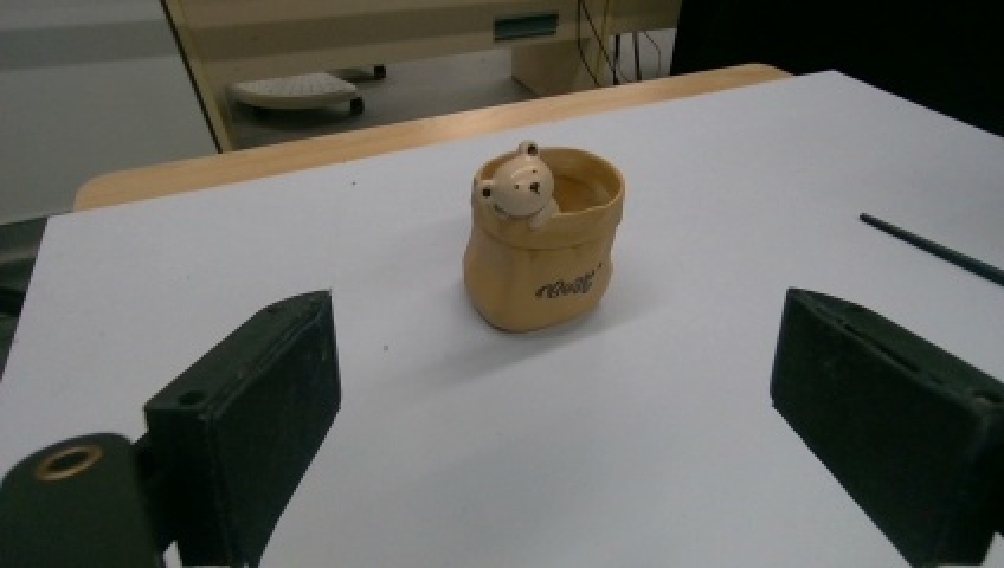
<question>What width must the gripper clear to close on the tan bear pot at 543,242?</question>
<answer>7.5 centimeters.</answer>
